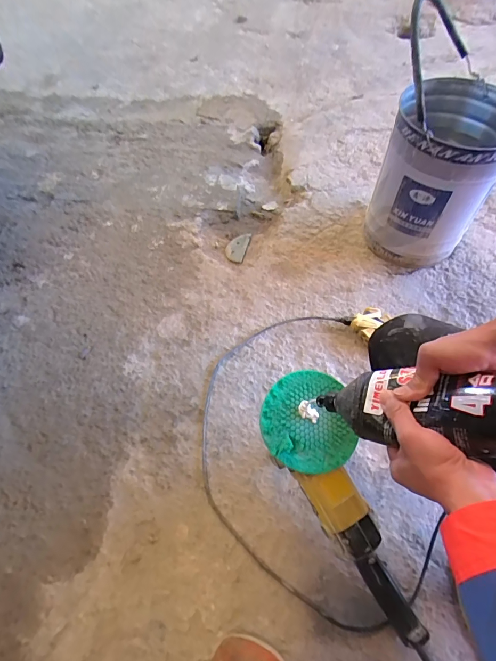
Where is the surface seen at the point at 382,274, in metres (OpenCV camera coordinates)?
(0.368, -0.154, 1.011)

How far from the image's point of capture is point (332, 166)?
128.2 centimetres

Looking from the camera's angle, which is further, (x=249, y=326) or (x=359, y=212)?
(x=359, y=212)

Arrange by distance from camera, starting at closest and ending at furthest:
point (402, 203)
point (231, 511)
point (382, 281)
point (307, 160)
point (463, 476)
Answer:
point (463, 476) < point (231, 511) < point (402, 203) < point (382, 281) < point (307, 160)

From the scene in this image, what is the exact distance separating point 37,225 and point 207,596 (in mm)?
1112

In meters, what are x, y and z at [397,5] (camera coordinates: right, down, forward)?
(0.728, -1.587, 1.812)

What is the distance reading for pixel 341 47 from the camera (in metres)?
1.69

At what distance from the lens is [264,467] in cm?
75.6

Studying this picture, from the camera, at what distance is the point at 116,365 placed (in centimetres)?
89.1

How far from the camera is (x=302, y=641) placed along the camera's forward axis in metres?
0.60

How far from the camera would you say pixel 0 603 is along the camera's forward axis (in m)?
0.66

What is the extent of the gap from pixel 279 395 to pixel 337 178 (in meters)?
0.92

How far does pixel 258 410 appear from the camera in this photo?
2.696 ft

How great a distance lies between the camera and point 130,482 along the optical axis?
749mm

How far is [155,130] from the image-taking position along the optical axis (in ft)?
4.74

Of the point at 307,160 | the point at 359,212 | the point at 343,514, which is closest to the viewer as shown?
the point at 343,514

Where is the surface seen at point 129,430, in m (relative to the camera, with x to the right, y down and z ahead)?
(-0.258, 0.219, 0.807)

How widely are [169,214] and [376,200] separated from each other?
618 millimetres

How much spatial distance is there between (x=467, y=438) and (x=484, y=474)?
35mm

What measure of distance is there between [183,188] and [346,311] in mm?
691

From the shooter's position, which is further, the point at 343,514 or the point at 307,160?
the point at 307,160

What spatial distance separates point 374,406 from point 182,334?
1.925ft
